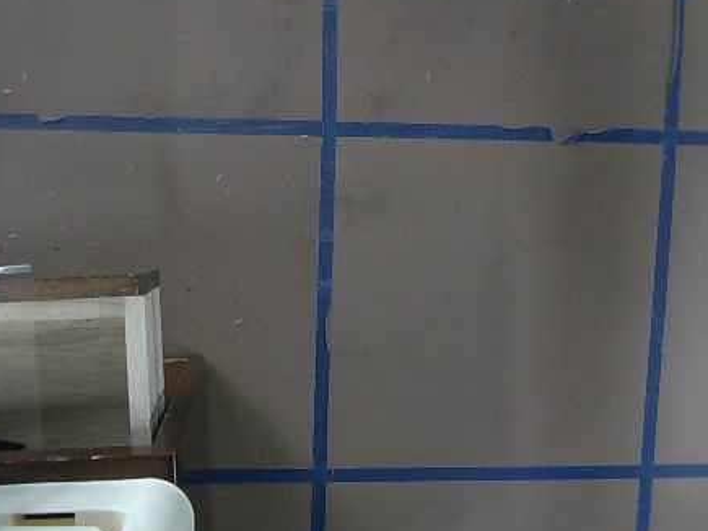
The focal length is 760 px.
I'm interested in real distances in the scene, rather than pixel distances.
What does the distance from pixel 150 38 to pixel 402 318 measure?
0.251 m

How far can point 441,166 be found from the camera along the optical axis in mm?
524

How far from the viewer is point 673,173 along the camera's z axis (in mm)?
549

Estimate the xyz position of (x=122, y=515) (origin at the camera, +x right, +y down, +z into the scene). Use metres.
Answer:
(-0.083, 0.090, 0.265)

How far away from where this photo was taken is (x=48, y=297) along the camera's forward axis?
0.371 m

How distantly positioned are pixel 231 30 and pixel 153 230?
0.463 feet

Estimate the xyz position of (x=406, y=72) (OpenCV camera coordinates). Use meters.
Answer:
(0.034, -0.129, 0.517)

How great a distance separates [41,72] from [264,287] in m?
0.201

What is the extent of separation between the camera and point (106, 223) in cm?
49.3

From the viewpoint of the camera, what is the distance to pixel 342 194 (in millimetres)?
515

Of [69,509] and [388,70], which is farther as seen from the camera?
[388,70]

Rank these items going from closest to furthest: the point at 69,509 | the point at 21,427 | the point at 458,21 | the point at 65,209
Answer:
the point at 69,509 < the point at 21,427 < the point at 65,209 < the point at 458,21

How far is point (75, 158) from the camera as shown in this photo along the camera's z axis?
488mm

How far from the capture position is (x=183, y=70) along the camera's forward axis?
494 mm

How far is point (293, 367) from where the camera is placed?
518 mm

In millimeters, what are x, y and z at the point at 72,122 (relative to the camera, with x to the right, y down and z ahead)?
(-184, -93, 486)

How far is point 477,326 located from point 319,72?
0.205m

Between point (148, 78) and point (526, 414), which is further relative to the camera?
point (526, 414)

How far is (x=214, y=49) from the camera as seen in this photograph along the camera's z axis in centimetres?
49.6

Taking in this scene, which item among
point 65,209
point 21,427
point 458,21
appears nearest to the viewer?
point 21,427

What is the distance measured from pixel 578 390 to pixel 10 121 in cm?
43.0

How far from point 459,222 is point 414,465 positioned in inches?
6.82

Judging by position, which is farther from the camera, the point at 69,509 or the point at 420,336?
the point at 420,336
